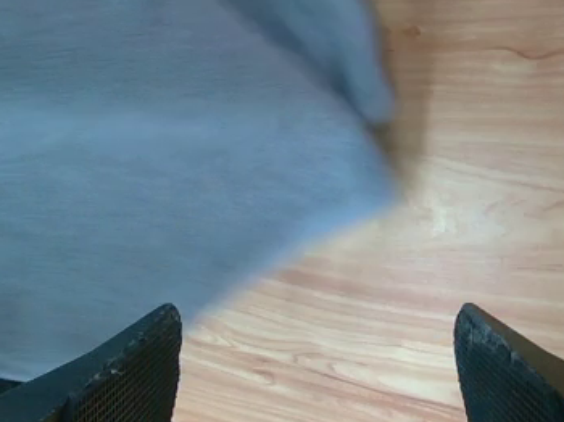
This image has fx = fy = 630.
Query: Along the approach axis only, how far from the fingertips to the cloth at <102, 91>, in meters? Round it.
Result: 0.23 m in the pointing direction.
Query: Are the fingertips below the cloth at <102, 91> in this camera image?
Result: Yes.
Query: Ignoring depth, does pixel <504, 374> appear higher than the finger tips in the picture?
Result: No.
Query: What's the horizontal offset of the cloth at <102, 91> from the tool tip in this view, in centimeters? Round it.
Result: For the cloth at <102, 91>: 13 cm left.
